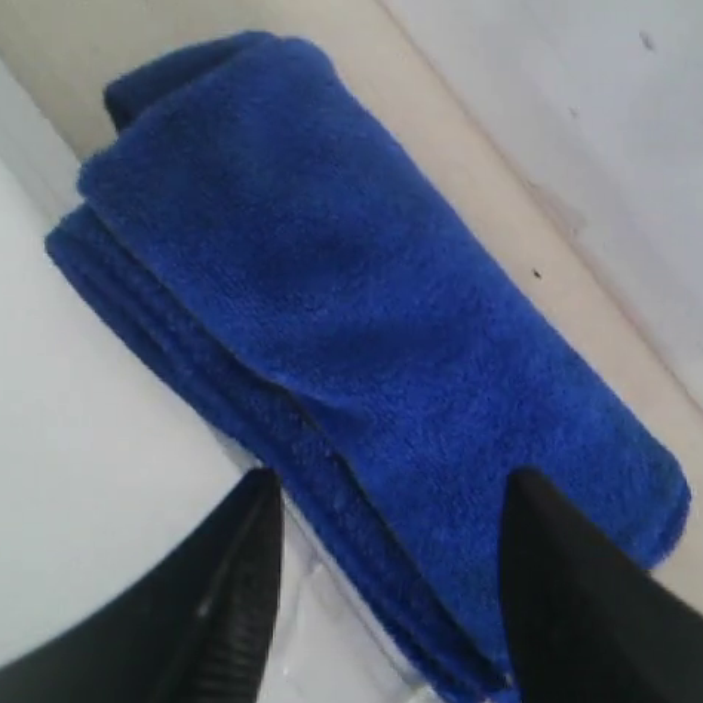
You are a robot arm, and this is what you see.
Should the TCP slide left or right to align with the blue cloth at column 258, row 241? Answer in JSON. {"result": "left"}
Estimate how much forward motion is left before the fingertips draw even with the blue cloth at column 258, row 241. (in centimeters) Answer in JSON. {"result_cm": 5}
